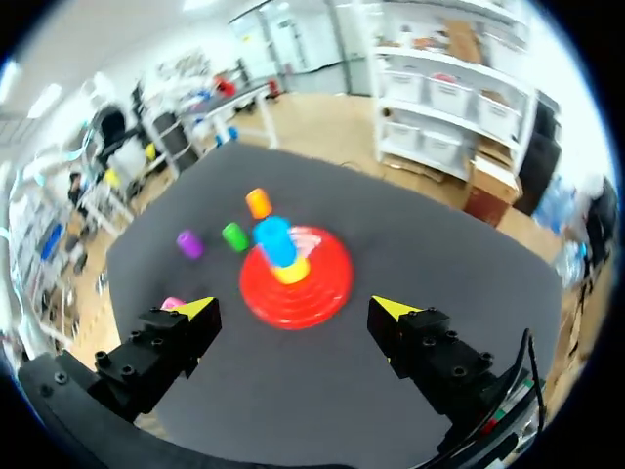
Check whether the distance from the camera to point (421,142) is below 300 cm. yes
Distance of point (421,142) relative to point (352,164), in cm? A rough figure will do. 64 cm
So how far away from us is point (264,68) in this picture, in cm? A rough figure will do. 336 cm
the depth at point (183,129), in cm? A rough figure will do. 172 cm
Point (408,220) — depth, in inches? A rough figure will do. 14 in
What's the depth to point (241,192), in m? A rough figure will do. 0.50 m
